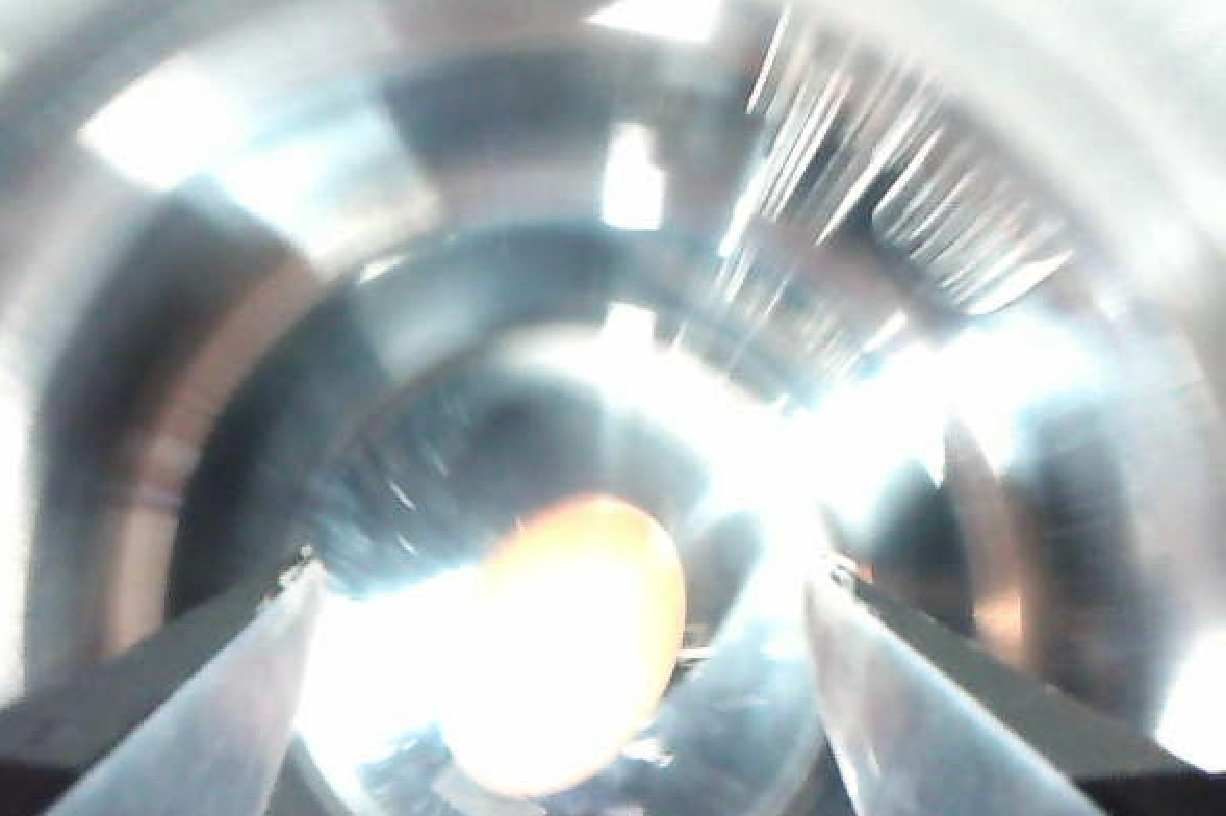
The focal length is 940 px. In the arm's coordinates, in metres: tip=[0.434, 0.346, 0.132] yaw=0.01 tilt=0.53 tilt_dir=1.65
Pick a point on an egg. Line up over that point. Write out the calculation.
Egg: pixel (540, 725)
Going straight down, the gripper lands at: (588, 561)
Gap right in the image: about -0.011 m
Gap up in the image: about -0.038 m
Image right, in the arm's axes = (cos(yaw), sin(yaw)) = (cos(0.01), sin(0.01)) = (1.000, 0.010)
Image up, in the arm's axes = (-sin(yaw), cos(yaw)) = (-0.010, 1.000)
Move = gap right * image right + gap up * image up = -0.011 * (1.000, 0.010) + (-0.038) * (-0.010, 1.000) = (-0.011, -0.038) m
Target = tip + move = (0.434, 0.346) + (-0.011, -0.038) = (0.423, 0.308) m
Length of the move = sqrt((-0.011)^2 + (-0.038)^2) = 0.040 m
Lined up already (within 0.02 m)? 0.040 >= 0.02, so no
